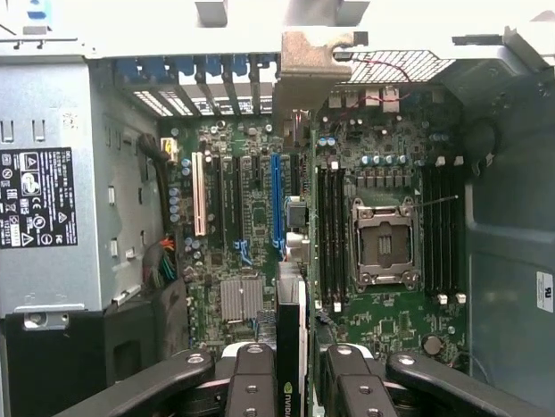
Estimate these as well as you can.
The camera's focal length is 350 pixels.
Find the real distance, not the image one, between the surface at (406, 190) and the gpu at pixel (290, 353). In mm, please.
approx. 305 millimetres

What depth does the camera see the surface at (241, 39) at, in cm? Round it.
approx. 22 centimetres

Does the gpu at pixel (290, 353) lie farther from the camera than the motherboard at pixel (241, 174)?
no

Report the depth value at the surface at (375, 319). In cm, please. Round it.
approx. 38 centimetres

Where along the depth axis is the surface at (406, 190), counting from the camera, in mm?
approx. 382 millimetres

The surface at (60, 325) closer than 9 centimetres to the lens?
no

